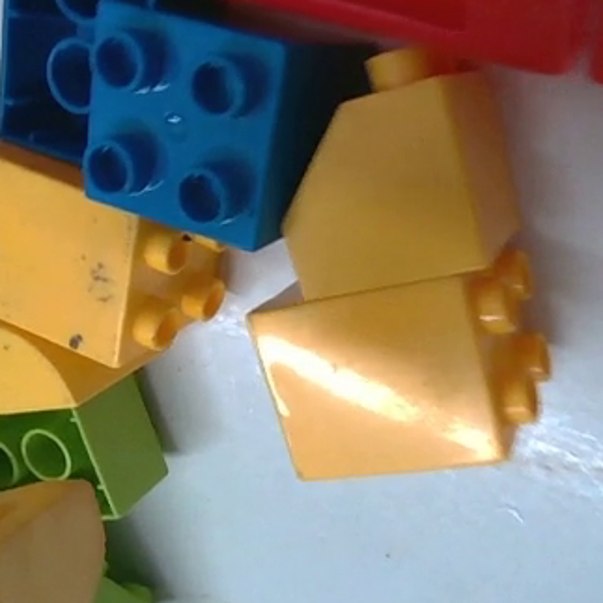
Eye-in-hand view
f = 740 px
In this picture, the lime green lego at pixel (103, 443) is left of the gripper or right? Tell me briefly.
For the lime green lego at pixel (103, 443), it's left.
sideways offset the yellow brick at pixel (99, 280) vs gripper
Answer in millimeters. Tell me briefly.
Looks like 56 millimeters left.
How deep is the yellow brick at pixel (99, 280) relative to the fingertips, in the gripper's pointing direction? Answer in millimeters. Tell me briefly.
Roughly 45 millimeters.
With 70 millimeters more along my pointing direction, would I still be short of the lime green lego at pixel (103, 443)? Reply YES or NO.
NO
